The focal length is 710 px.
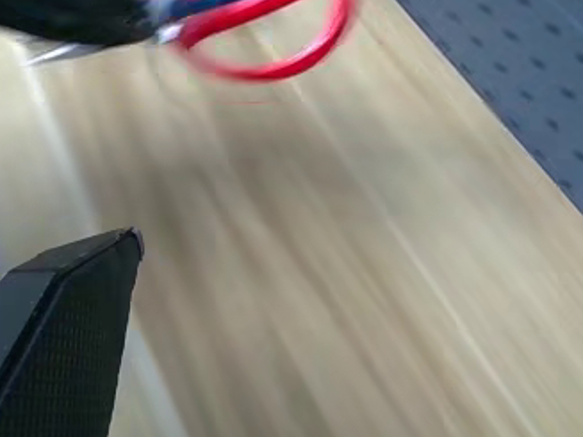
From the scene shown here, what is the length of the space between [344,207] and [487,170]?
0.087 meters

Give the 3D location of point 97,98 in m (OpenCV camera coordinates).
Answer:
(-0.116, -0.072, 0.420)

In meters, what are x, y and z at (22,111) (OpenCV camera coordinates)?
(-0.158, -0.063, 0.414)

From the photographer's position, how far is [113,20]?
11.59 inches

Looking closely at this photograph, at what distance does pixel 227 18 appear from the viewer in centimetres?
29.1

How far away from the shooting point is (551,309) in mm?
351

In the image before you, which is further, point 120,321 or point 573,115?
point 573,115

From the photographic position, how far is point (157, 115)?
41.3cm

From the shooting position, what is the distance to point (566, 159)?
0.374 m

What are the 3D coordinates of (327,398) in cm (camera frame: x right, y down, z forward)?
(1.7, 8.3, 32.6)

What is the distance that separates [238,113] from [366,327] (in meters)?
0.152

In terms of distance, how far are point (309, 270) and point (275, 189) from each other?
0.052 m

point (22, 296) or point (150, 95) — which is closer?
point (22, 296)

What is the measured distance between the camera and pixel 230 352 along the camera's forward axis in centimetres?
33.5

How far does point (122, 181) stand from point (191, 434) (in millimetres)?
144

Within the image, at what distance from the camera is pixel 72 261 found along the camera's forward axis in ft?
0.283

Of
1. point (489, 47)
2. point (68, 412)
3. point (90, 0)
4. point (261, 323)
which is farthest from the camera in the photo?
point (489, 47)

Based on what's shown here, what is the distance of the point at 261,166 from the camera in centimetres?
39.3

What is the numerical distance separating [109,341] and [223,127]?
1.060 feet

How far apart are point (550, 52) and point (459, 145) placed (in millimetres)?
77

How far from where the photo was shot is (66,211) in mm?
375

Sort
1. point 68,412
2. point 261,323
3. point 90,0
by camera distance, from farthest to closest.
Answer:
1. point 261,323
2. point 90,0
3. point 68,412

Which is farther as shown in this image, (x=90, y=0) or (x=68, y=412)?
(x=90, y=0)
